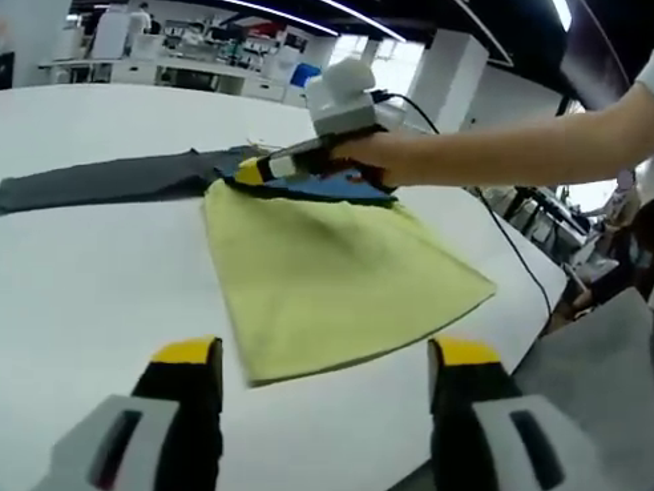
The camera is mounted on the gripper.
Query: Could you estimate how far the dark grey sleeve located at column 97, row 184 is from the camera (m)?
Result: 0.25m
Query: Could you estimate how far the surface at column 230, row 173 is from the camera (m)?
Result: 0.38m
Query: Could you estimate how far the surface at column 380, row 37 is from the camera (m)?
Result: 5.26m
Query: Could you estimate how far the surface at column 113, row 308 is from the camera (m)?
Result: 0.16m
Query: Could you estimate how far the surface at column 116, row 60 is from the camera (m)?
Result: 1.34m
Query: Could you estimate how far the surface at column 331, row 189 is from the camera (m)?
Result: 0.45m
